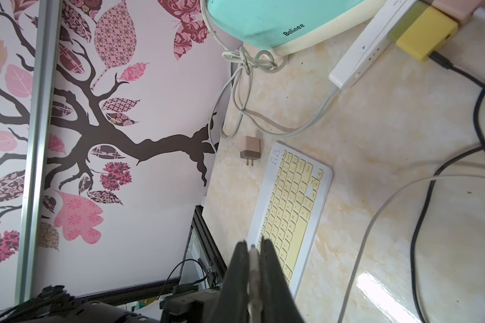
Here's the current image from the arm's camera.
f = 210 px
- If the camera rolled a full turn around its lens axis, which side of the image would the yellow charger at x=424, y=29 be on, right or left?
A) left
B) right
- B
- Between saying the power strip at x=371, y=43 is on the photo's right and saying it is on the photo's left, which is the mistake, the second or the first?
A) the second
B) the first
- A
- Facing the same way as the lens, would the power strip at x=371, y=43 be off to your right or left?
A) left
B) right
- B
